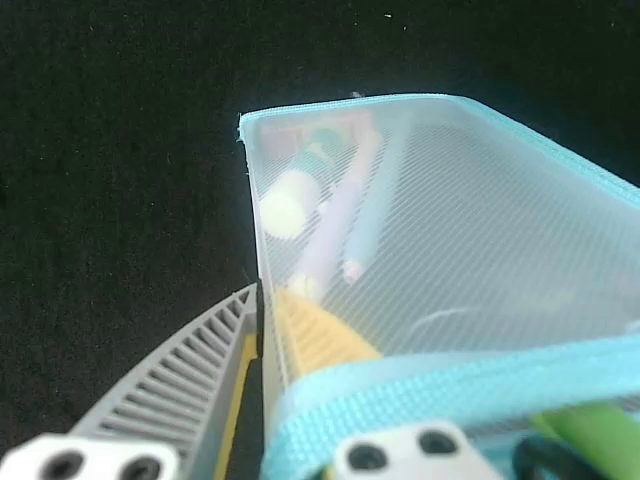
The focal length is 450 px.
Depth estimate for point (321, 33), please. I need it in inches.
Approx. 9.4 inches
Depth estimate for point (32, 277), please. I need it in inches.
Approx. 9.9 inches
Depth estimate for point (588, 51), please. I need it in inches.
Approx. 9.6 inches
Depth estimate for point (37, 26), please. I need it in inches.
Approx. 9.1 inches
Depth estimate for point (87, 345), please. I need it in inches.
Approx. 10.1 inches
